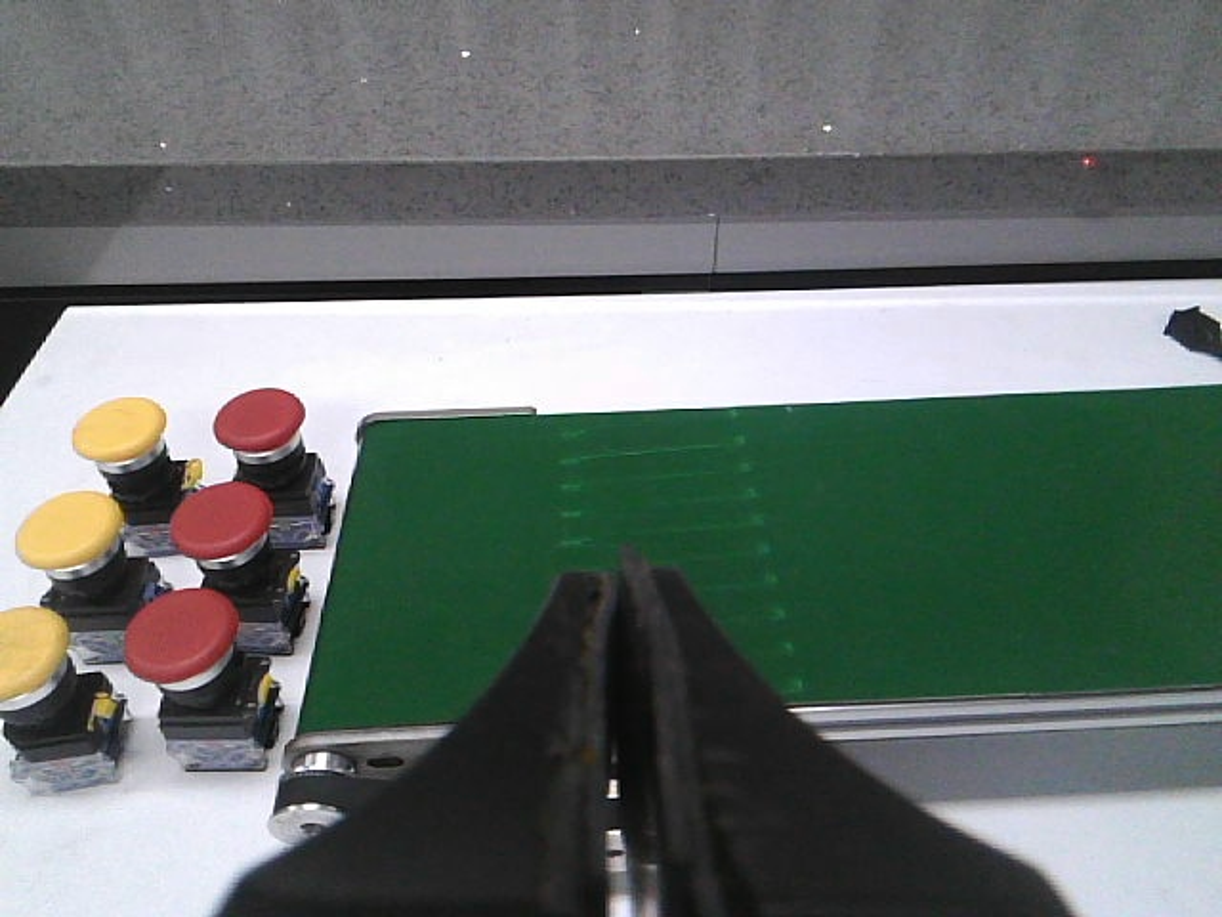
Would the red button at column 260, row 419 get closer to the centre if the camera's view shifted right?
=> no
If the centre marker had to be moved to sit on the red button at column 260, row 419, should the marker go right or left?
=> left
